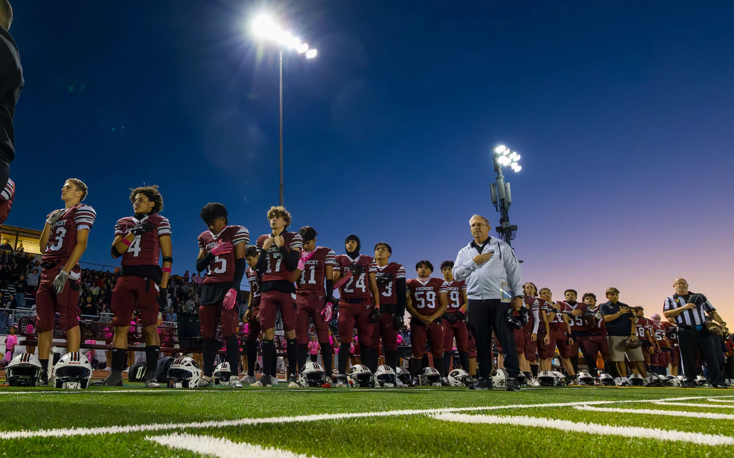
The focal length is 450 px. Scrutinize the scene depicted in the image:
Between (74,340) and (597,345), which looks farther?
(597,345)

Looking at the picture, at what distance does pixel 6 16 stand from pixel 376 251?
21.4ft

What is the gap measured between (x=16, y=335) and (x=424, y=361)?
10.0 m

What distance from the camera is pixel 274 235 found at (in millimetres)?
6934

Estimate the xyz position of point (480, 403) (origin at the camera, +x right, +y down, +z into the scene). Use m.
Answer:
(0.88, 1.36, 3.53)

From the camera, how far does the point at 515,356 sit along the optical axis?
18.7 feet

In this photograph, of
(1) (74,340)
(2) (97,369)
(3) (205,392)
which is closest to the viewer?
(3) (205,392)

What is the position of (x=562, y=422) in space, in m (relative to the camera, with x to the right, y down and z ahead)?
(0.99, 0.98, 2.30)

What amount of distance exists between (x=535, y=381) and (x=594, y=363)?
8.95ft

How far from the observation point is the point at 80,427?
1905mm

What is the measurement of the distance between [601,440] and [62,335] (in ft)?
39.7

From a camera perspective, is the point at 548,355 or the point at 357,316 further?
the point at 548,355

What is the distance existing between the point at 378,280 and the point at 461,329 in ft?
9.70

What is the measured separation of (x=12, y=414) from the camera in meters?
2.27

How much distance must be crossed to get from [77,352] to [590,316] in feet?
36.2

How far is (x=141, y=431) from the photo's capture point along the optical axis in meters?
1.83

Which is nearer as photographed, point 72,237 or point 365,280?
point 72,237

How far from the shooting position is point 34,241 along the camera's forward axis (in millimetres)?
31031

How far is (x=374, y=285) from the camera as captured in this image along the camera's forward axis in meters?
7.84

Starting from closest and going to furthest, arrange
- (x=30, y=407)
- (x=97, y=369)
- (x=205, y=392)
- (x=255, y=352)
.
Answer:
(x=30, y=407) → (x=205, y=392) → (x=255, y=352) → (x=97, y=369)

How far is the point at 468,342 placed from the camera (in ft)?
34.9

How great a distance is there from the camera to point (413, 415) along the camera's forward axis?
257 centimetres

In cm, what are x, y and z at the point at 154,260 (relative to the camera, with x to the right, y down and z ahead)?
(-273, 41, 585)
